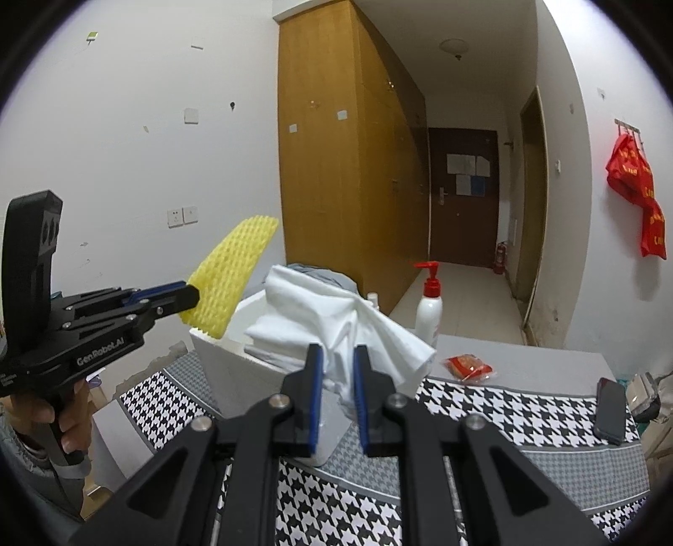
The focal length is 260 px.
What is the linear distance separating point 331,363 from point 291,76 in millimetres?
1885

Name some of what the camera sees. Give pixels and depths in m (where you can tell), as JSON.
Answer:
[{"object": "houndstooth table cover", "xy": [505, 416], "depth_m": 0.292}, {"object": "dark phone", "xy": [610, 410]}, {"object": "bunched white cloth", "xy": [337, 319], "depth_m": 0.132}, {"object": "red snack packet", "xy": [469, 366], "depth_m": 0.387}]

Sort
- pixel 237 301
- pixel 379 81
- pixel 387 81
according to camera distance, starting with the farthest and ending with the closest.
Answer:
pixel 387 81, pixel 379 81, pixel 237 301

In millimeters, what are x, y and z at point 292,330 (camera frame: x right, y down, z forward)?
(-23, 23, 131)

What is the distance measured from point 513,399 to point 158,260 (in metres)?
1.323

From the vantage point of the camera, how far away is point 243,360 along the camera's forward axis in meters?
0.230

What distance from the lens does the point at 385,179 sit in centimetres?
172.4

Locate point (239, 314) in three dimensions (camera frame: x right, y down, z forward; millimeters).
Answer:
(-134, 39, 333)

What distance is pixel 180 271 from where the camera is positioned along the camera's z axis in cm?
109.0

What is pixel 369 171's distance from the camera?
1.454m

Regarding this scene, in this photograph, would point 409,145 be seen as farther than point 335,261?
Yes

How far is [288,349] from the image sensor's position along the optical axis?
4.96 inches

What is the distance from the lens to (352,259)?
1560 millimetres

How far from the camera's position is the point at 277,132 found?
1486 millimetres

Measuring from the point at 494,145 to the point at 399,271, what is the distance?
97.04 inches

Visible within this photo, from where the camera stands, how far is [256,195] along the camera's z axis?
145.6 cm

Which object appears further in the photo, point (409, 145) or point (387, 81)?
point (409, 145)

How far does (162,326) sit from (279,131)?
1395 mm
